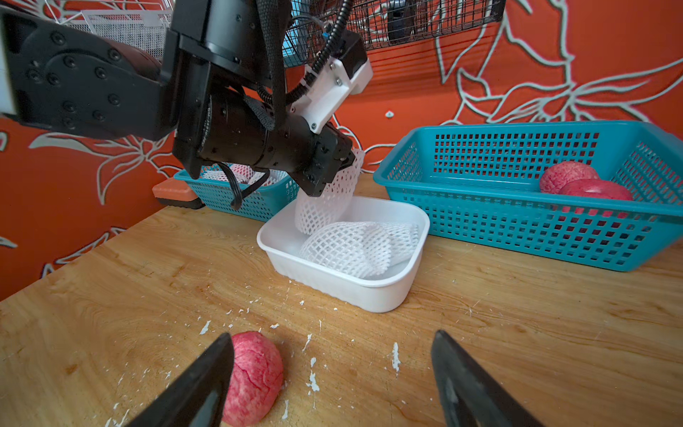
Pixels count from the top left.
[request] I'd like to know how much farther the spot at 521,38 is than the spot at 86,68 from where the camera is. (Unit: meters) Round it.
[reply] 0.28 m more distance.
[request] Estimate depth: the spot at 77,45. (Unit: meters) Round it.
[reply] Looks like 0.13 m.
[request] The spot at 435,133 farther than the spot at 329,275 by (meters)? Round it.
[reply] I'd say 0.23 m.
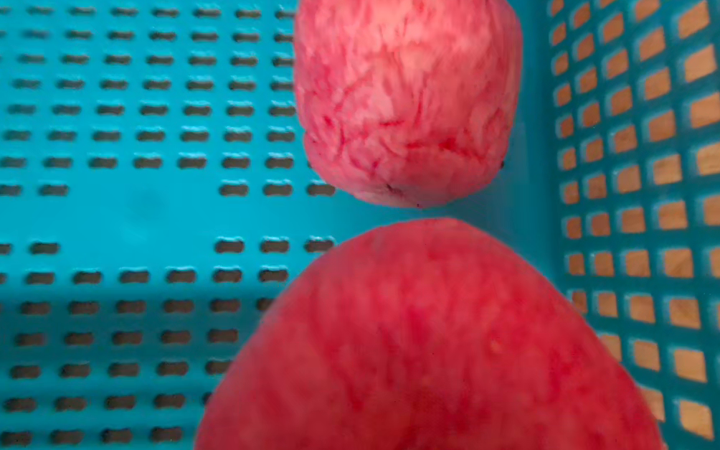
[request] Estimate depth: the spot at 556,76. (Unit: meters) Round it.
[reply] Looks like 0.16 m.
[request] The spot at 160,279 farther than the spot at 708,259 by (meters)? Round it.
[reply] I'd say 0.08 m.
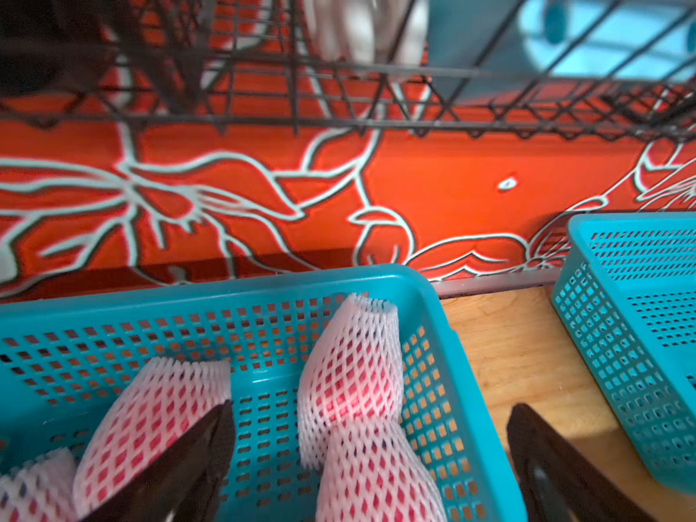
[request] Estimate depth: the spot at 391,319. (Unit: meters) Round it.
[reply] Looks like 0.22 m.
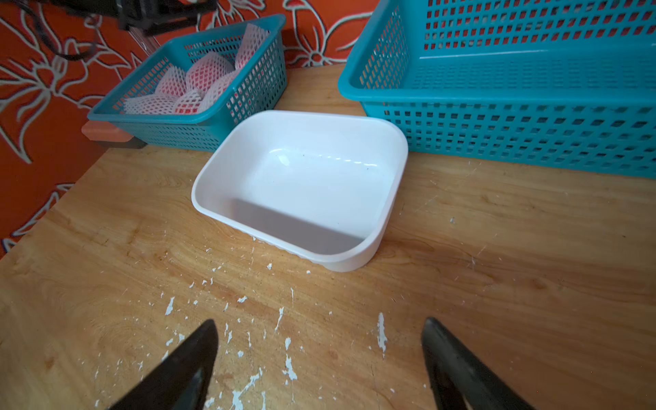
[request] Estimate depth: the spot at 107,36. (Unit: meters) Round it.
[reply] Looks like 0.61 m.
